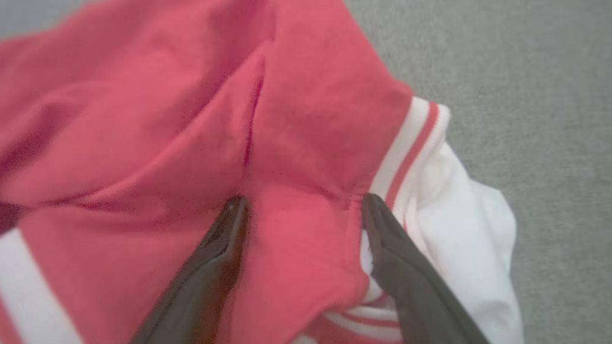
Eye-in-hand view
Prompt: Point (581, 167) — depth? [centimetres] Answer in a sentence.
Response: The z-distance from the camera to point (581, 167) is 13.3 centimetres.

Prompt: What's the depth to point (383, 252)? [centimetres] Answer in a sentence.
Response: Along the camera's viewing axis, point (383, 252) is 8.1 centimetres out.

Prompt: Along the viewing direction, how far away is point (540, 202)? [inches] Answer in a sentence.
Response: Along the camera's viewing axis, point (540, 202) is 5.0 inches out.

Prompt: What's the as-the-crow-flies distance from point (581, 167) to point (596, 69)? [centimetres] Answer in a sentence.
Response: From point (581, 167) to point (596, 69) it is 6.3 centimetres.

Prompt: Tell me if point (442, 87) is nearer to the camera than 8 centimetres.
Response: No

